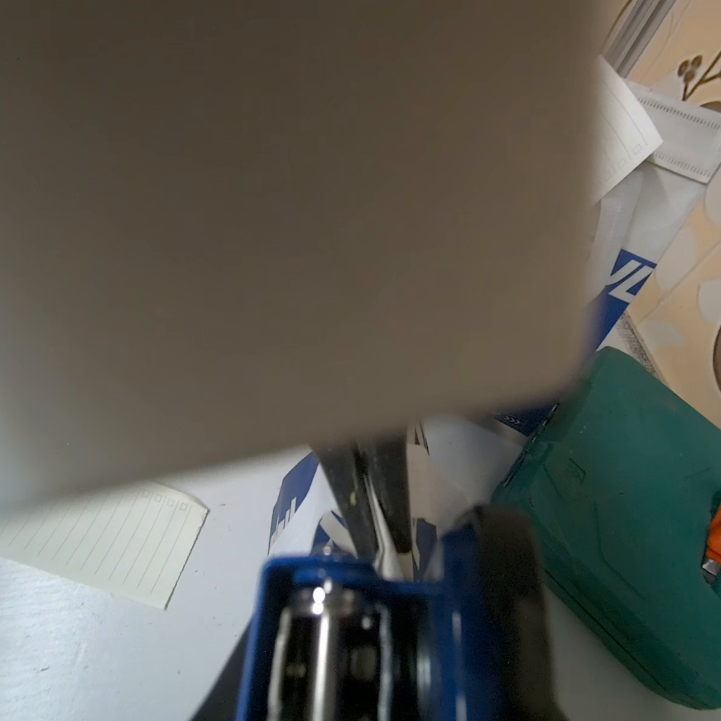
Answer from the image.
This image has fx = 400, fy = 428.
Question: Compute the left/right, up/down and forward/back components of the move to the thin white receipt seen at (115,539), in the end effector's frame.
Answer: 18.3 cm to the left, 15.3 cm down, 13.9 cm forward

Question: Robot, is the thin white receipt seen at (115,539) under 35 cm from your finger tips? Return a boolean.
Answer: true

